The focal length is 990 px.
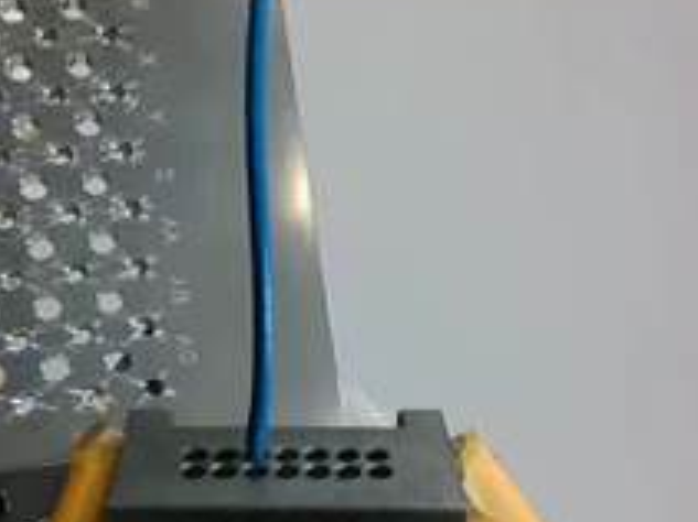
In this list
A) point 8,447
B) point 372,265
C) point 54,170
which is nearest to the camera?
point 8,447

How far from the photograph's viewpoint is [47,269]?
315 millimetres

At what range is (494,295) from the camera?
1.310ft

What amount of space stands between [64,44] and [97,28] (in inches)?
0.50

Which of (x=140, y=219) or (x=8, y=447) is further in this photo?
(x=140, y=219)

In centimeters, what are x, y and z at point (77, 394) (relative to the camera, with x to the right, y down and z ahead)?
(-8.6, 4.3, 31.0)

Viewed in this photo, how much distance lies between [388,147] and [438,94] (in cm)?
3.1

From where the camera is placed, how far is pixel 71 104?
327 mm

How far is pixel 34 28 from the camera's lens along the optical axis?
1.080ft

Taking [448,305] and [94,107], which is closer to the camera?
[94,107]

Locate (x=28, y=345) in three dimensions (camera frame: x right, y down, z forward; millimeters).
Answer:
(-102, 27, 309)

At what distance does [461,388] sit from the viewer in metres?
0.389

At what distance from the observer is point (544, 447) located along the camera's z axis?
15.46 inches

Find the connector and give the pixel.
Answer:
(286, 480)

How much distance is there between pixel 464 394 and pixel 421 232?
2.58 inches

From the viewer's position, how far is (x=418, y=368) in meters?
0.386

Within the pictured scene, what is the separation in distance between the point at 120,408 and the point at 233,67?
12.3 cm

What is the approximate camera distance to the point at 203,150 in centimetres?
33.6
